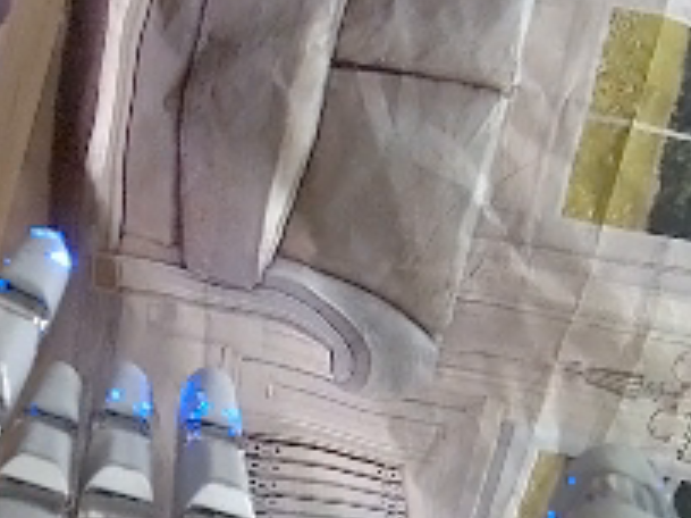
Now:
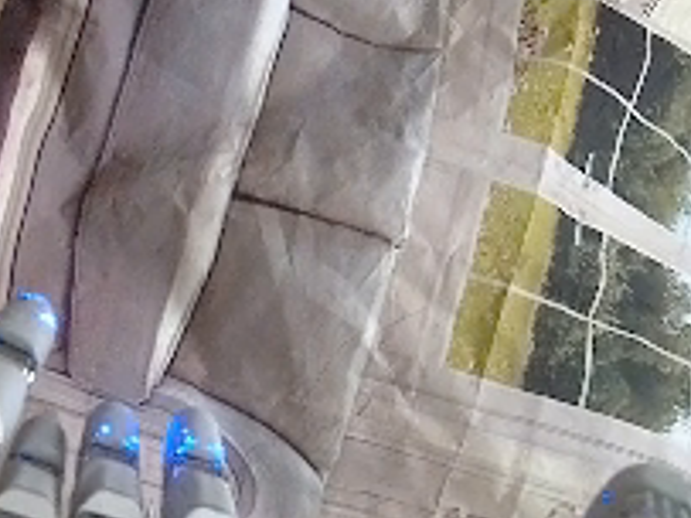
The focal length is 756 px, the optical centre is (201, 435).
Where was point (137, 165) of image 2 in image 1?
[234, 46]
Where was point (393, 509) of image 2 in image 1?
[509, 367]
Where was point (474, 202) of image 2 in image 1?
[593, 34]
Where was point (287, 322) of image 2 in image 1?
[394, 189]
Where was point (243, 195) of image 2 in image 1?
[342, 63]
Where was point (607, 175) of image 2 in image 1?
out of view
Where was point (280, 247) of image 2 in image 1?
[383, 112]
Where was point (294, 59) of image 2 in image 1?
out of view
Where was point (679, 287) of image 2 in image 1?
out of view
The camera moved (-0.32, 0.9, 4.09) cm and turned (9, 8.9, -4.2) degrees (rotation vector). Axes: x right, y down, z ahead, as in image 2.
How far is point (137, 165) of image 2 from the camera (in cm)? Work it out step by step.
In image 1: (234, 46)
Lens distortion: small, but non-square pixels can throw off triangulation
Depth by eye ≈ 63.6 cm
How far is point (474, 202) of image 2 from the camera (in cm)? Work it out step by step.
In image 1: (593, 34)
Lens distortion: small, but non-square pixels can throw off triangulation
Depth by eye ≈ 63.5 cm
